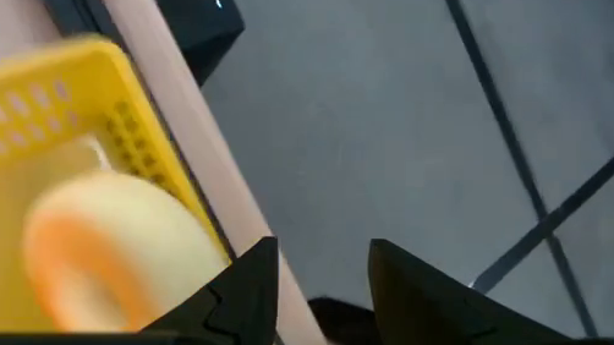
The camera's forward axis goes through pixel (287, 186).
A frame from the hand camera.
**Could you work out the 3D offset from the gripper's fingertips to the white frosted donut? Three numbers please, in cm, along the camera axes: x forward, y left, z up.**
1.2, 6.1, -0.2

